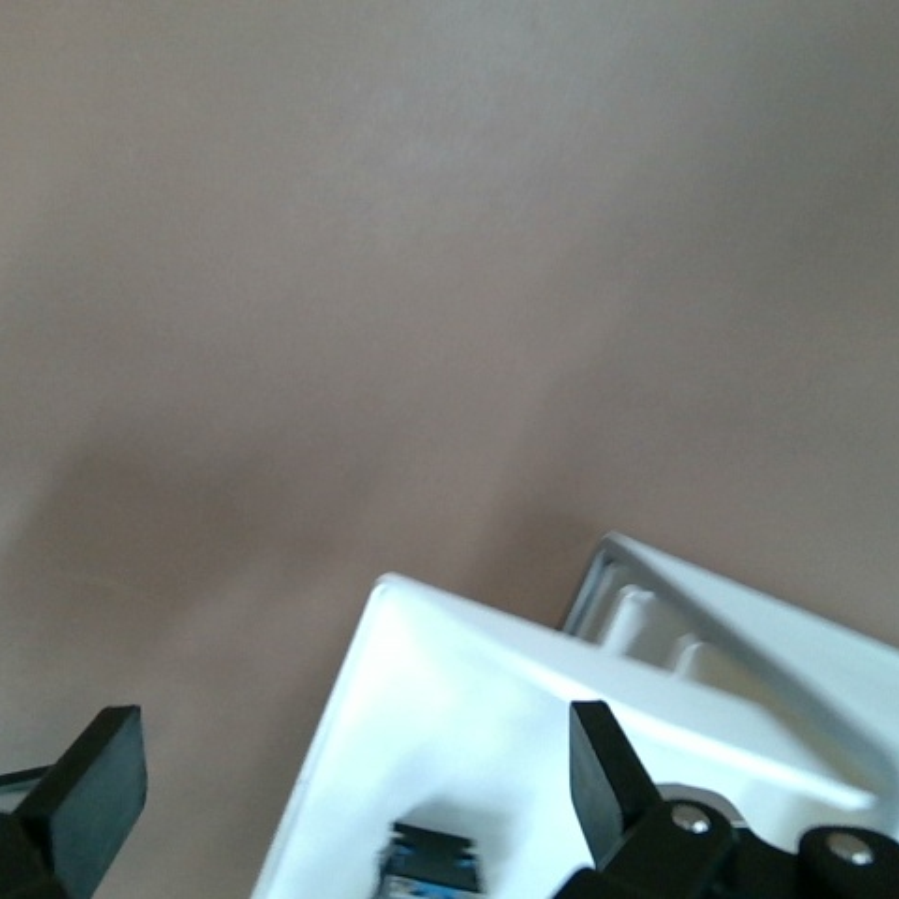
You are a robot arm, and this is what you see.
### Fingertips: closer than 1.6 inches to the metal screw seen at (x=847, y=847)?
no

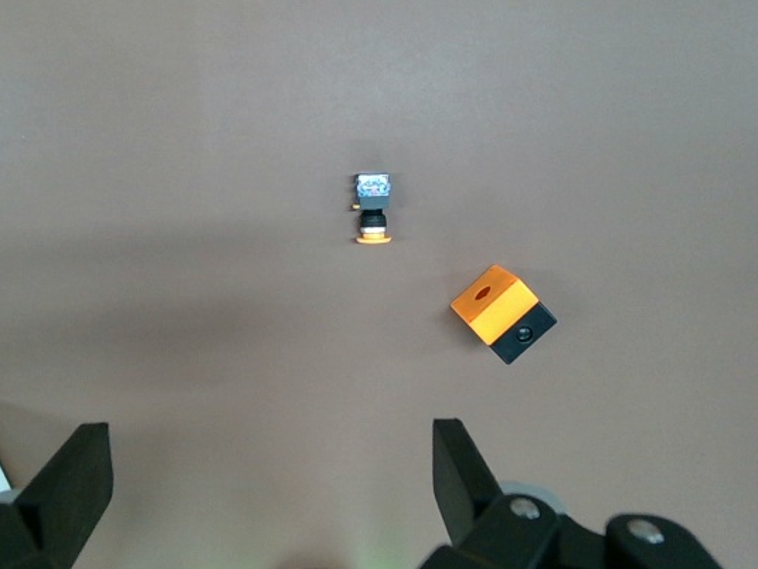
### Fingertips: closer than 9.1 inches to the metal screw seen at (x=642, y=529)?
yes

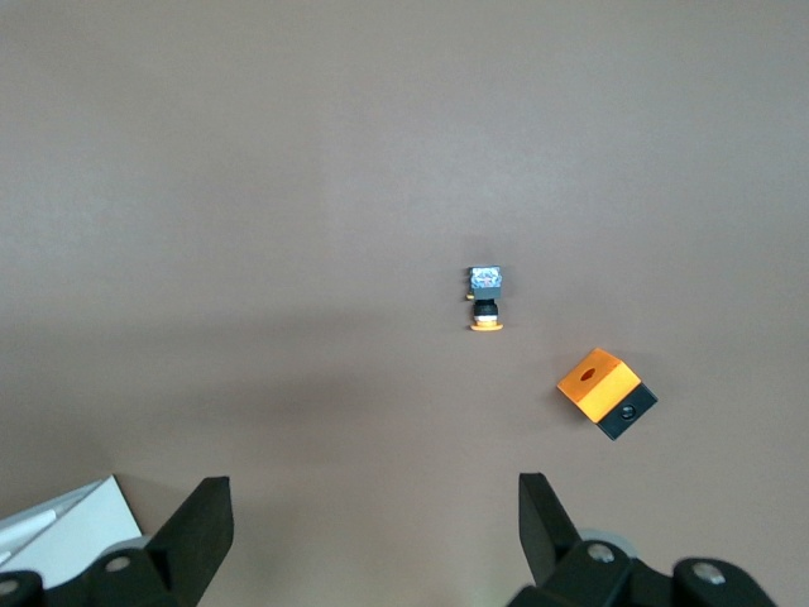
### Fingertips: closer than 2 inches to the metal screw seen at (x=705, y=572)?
no

